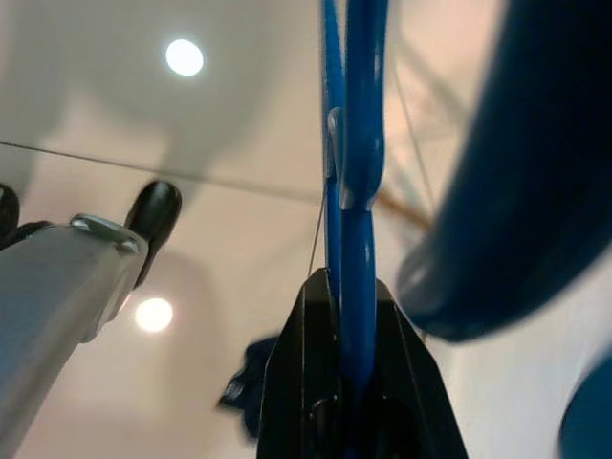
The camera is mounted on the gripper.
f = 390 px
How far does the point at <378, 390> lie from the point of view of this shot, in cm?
That's 6.7 cm.
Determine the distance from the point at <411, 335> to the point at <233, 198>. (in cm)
Somewhere around 60.6 cm.
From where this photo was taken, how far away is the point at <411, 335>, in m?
0.076 m, roughly.
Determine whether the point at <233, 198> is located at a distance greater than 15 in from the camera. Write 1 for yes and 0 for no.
1
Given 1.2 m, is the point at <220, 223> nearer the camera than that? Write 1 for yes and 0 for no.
1
